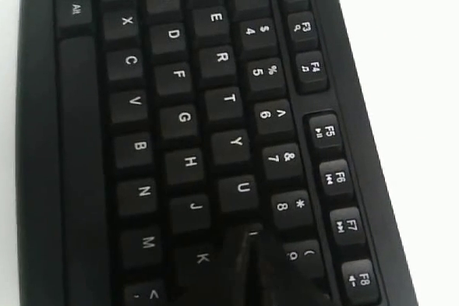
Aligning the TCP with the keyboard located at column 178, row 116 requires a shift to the left.
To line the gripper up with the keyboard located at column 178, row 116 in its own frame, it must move 4.0 cm up.
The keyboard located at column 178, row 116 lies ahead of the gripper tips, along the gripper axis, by 5.3 cm.
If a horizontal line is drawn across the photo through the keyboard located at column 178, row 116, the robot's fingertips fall below it.
